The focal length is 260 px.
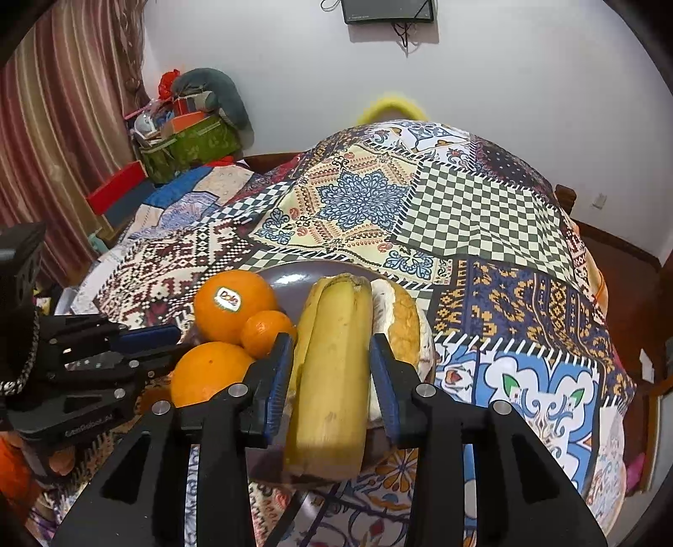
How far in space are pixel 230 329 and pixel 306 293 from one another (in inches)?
3.04

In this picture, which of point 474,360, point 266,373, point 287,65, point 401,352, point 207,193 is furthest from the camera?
point 287,65

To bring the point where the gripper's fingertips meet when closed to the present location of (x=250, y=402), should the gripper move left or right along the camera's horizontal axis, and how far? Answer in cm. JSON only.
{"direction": "left", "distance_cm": 2.6}

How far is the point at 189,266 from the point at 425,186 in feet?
1.100

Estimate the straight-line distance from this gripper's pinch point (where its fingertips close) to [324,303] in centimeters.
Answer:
2.8

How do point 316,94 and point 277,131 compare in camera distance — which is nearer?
point 316,94

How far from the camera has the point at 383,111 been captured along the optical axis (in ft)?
3.481

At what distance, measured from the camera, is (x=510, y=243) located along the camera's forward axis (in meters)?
0.271

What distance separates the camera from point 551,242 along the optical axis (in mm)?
269

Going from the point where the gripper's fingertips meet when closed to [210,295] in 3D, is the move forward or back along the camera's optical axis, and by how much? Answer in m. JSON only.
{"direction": "forward", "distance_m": 0.041}

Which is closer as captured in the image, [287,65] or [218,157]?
[287,65]

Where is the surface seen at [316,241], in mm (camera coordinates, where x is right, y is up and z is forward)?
(-14, 43, 297)

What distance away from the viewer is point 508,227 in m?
0.291

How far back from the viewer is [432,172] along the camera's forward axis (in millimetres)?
363

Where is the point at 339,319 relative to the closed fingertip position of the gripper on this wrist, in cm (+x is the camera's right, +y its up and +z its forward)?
(0.4, 1.6, 0.2)

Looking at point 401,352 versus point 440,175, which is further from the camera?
point 440,175

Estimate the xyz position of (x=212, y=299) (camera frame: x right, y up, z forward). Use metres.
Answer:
(-0.080, -0.014, 0.167)

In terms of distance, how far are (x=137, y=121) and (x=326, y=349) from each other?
78.73 inches

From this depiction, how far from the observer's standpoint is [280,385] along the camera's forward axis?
3.37 inches

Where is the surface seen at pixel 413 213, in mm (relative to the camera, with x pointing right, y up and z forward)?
(112, 87, 325)

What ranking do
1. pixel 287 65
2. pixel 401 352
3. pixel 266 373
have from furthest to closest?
pixel 287 65, pixel 401 352, pixel 266 373

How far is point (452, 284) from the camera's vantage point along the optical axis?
23.2cm

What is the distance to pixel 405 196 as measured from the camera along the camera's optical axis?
0.343 metres

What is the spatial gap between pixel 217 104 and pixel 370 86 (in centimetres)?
88.7

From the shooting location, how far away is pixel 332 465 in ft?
0.295

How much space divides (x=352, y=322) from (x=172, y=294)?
0.694 ft

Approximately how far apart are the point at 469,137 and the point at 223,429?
0.564 m
